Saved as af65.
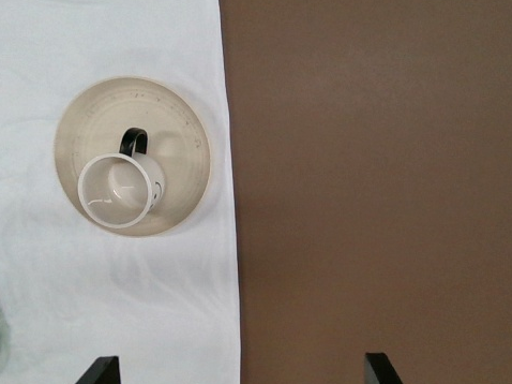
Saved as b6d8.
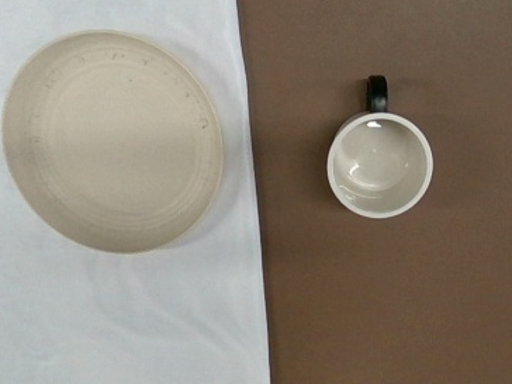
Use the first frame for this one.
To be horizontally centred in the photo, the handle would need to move right.
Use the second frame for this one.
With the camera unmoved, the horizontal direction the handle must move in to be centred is left.
